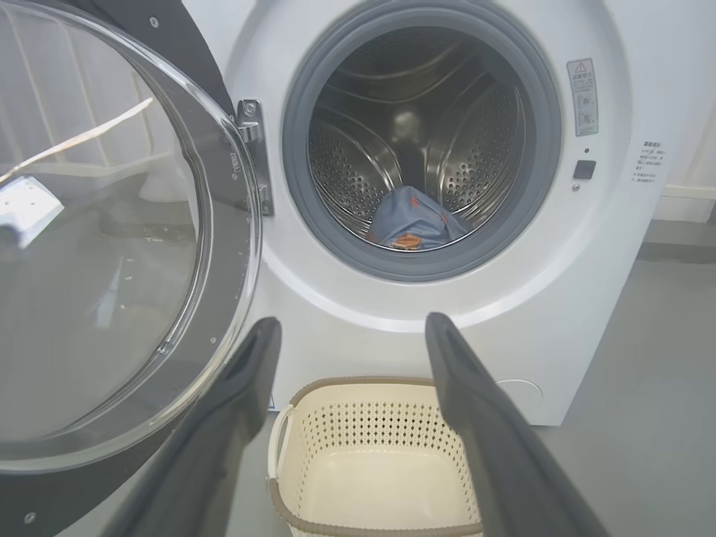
the white washing machine at (602, 313) camera range ... 509 millimeters
the cream basket at (371, 462) camera range ... 600 millimeters
the surface at (274, 156) camera range ... 452 millimeters
